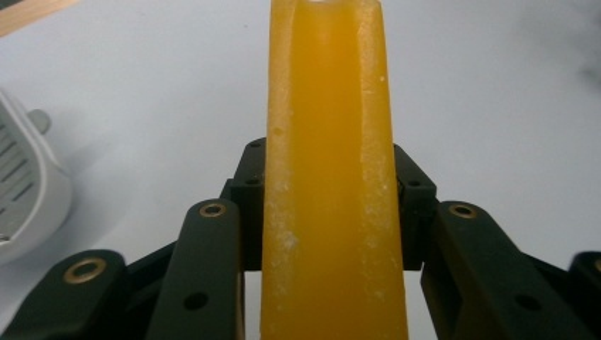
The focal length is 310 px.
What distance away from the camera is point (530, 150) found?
0.871 ft

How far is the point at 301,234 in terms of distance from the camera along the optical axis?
0.072m

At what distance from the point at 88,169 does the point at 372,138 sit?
9.27 inches

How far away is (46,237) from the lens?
19.1 centimetres

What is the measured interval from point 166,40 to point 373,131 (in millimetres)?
277

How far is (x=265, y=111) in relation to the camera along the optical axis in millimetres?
261

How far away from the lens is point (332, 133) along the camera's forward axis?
0.079 m

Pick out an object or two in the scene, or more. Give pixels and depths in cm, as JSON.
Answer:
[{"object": "orange block", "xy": [329, 170], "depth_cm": 7.6}]

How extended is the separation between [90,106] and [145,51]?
0.070 metres

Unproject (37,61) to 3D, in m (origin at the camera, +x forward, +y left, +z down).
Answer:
(0.267, 0.229, -0.095)

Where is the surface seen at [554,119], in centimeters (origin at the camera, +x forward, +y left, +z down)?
(27.9, -23.5, -4.6)

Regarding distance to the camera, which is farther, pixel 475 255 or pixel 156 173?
pixel 156 173

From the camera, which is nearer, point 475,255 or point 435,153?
point 475,255

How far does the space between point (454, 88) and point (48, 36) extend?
37.6 centimetres

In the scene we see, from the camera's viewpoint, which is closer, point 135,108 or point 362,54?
point 362,54

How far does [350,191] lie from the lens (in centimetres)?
7.5

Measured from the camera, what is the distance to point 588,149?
271mm

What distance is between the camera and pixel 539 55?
306mm
